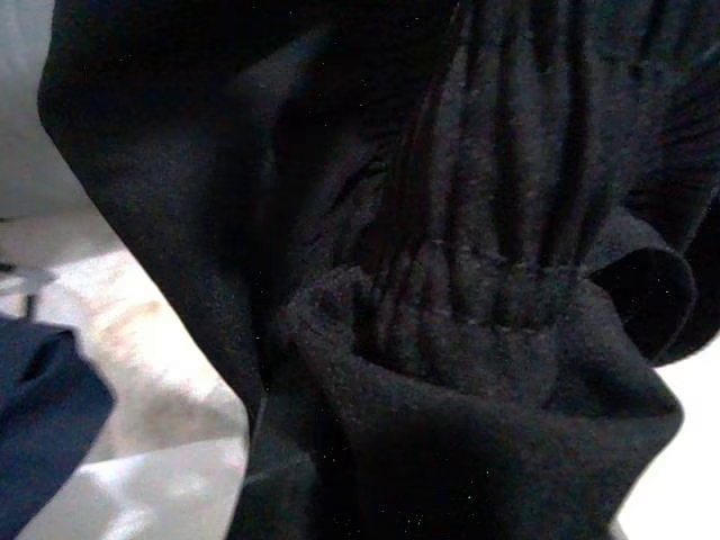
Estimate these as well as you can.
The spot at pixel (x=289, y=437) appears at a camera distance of 6.5 centimeters.
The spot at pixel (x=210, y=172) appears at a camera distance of 10.2 centimeters.
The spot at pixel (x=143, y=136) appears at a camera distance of 9.9 centimeters.
